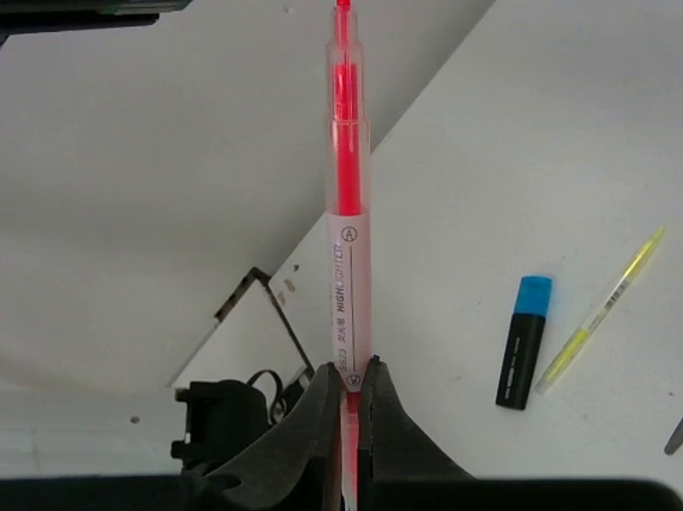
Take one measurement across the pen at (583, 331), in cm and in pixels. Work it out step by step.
Real span ≈ 14.8 cm
Endpoints: (538, 391), (664, 227)
Span in pixels = √((664 - 538)² + (391 - 227)²) = 207 px
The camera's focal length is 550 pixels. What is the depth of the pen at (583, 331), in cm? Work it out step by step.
Distance from the camera = focal length · real span / span in pixels = 550 · 14.8 / 207 = 39.3 cm
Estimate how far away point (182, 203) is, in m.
0.66
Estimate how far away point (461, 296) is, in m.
0.49
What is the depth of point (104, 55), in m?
0.54
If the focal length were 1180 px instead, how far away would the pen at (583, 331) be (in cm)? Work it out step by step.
Distance from the camera = focal length · real span / span in pixels = 1180 · 14.8 / 207 = 84.4 cm
